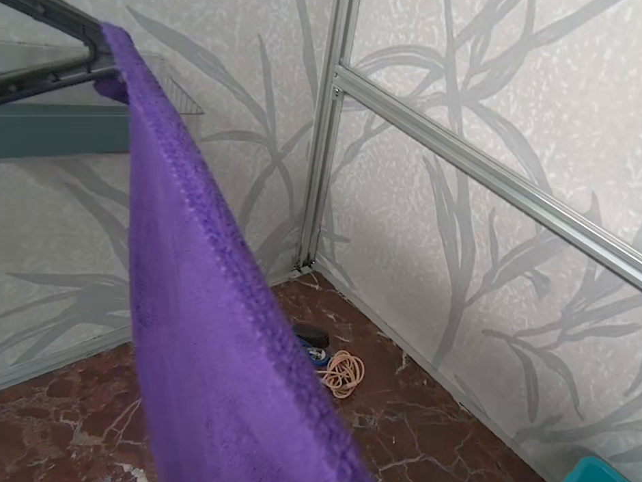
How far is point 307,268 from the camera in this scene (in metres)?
1.065

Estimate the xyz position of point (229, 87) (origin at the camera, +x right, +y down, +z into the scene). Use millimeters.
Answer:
(-133, -223, 810)

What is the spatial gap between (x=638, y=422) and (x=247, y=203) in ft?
2.511

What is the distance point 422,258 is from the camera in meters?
0.855

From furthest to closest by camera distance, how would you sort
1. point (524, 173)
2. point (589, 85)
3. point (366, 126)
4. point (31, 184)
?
point (366, 126)
point (31, 184)
point (524, 173)
point (589, 85)

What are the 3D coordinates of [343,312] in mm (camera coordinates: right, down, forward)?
(53, 140, 952)

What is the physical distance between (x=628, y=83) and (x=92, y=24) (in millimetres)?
561

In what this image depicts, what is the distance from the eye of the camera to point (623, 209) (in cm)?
55.1

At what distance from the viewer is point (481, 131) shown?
2.300 feet

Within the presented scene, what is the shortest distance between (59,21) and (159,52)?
0.517m

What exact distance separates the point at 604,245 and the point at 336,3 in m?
0.586

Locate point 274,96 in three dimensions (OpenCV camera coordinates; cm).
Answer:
(-6.9, -23.1, 86.7)

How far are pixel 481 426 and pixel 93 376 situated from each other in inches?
24.44

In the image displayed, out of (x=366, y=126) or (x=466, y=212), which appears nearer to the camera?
(x=466, y=212)

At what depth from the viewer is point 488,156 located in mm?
699

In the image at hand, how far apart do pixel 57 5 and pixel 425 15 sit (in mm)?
616

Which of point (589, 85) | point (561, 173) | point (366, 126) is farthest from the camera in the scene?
point (366, 126)

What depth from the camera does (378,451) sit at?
2.314 feet

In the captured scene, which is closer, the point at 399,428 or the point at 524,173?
the point at 524,173

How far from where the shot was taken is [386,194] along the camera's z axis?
88.8 cm

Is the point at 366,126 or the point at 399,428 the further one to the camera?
the point at 366,126

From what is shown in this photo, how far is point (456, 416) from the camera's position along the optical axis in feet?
2.530

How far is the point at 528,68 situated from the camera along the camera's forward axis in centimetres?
62.2
